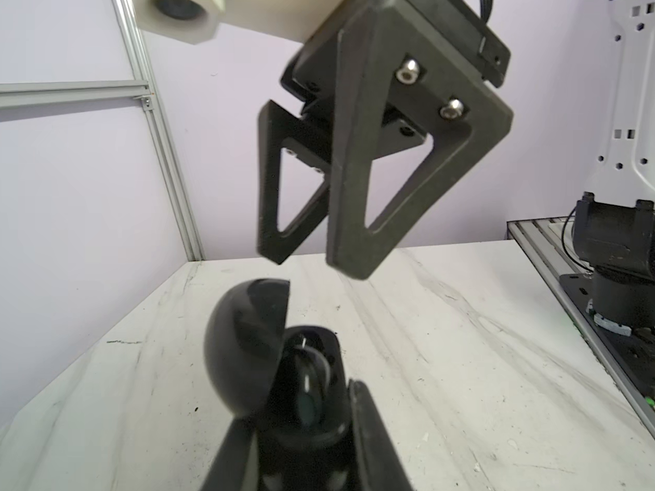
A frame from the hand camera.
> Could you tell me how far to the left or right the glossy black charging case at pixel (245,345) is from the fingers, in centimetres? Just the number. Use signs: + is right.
-1.5
